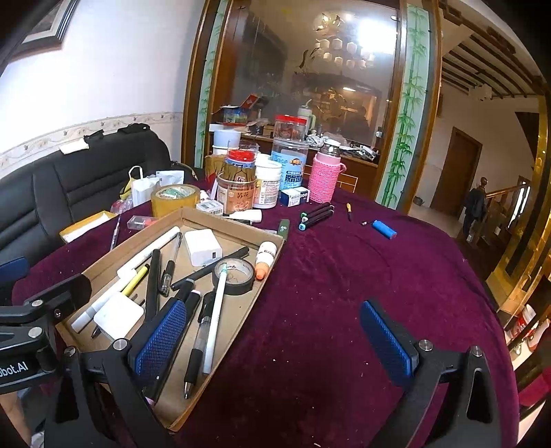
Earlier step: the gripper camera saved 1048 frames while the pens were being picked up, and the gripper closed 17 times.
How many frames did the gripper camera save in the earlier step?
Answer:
The gripper camera saved 1048 frames.
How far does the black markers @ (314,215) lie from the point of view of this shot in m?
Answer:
0.497 m
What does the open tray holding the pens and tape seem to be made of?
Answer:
Brown cardboard
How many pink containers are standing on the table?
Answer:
There is one pink container on the table.
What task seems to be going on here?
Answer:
Sorting pens and small items
